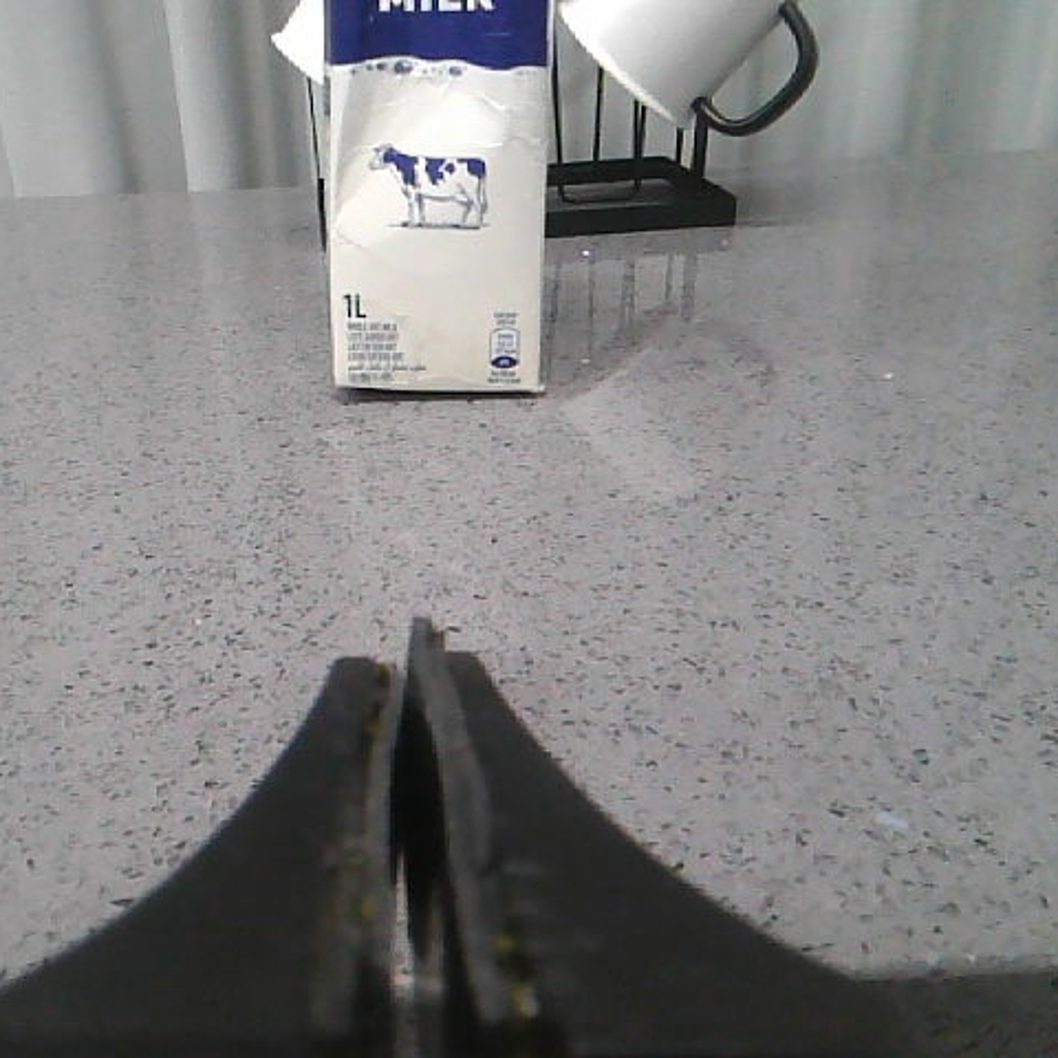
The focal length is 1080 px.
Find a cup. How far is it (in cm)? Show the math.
Location: (668, 49)
Endpoints: (605, 68), (816, 68)
Size in the image = 816 − 605 = 211 px
Actual size ≈ 10.1 cm
Depth = focal length × actual size / size in the image = 1080 × 10.1 / 211 = 51.7 cm
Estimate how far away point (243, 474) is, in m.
0.34
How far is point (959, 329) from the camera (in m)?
0.43
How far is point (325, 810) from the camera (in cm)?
8.3
